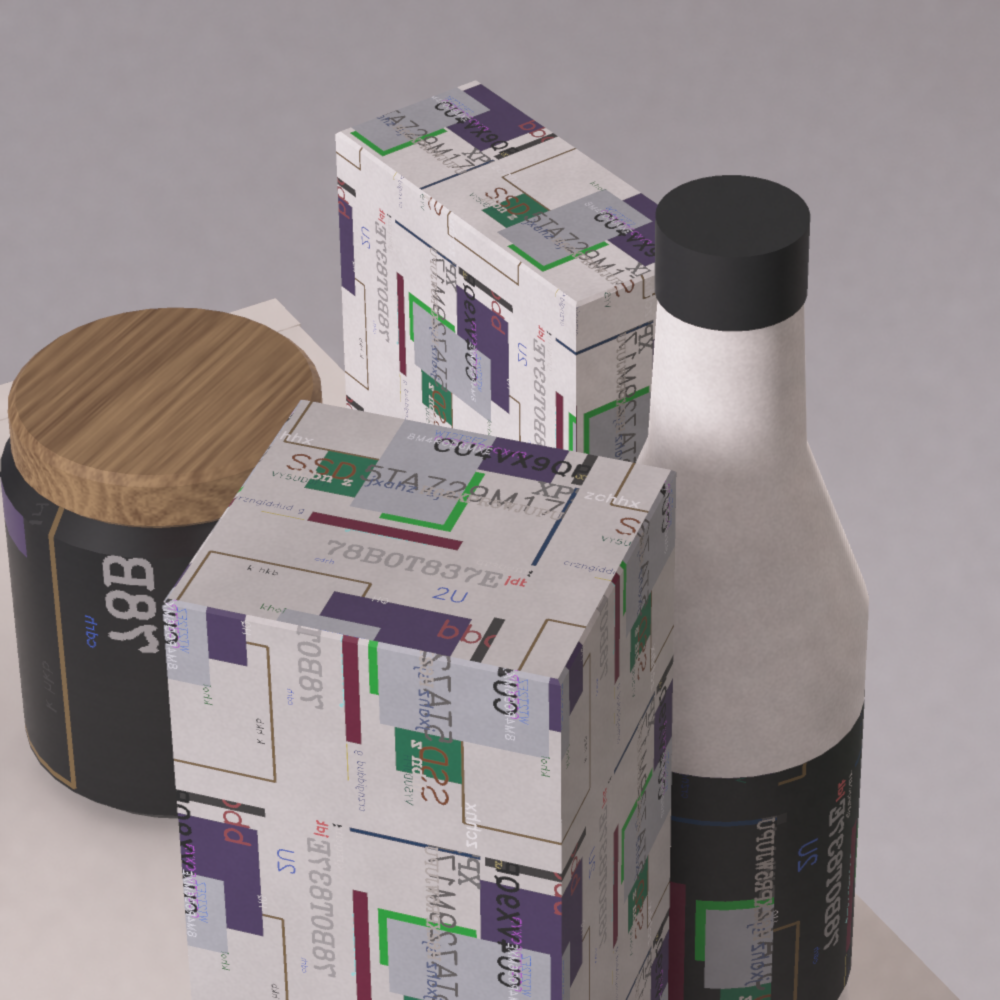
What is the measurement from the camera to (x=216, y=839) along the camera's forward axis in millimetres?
794

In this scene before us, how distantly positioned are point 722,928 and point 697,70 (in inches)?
103.36

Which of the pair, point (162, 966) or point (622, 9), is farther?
point (622, 9)

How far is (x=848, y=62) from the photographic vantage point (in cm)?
346.9

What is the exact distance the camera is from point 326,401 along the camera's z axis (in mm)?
1168

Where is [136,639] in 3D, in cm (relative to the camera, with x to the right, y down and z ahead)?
(-8.5, 3.3, 98.3)

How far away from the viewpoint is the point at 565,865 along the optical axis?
2.528 feet

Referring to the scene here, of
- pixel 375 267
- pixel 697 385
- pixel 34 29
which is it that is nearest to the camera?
pixel 697 385

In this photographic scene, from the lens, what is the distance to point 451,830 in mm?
772

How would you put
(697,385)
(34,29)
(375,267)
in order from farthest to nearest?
(34,29)
(375,267)
(697,385)

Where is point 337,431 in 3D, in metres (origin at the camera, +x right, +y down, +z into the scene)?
(-0.031, -0.013, 0.807)

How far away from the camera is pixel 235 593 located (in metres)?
0.765

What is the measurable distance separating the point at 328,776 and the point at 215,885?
1.63 inches

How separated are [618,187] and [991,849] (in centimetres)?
178.8

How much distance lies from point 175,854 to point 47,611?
6.9 cm

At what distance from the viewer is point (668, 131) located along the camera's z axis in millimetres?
3382

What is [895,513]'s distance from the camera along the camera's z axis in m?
2.954

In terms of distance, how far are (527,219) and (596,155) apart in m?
2.455

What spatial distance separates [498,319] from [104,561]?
12.3cm

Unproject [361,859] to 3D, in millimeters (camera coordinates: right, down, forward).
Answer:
(-26, 67, 784)

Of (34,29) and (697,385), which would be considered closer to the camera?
(697,385)

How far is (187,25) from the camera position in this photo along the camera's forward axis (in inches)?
139.07

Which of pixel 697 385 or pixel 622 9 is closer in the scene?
pixel 697 385
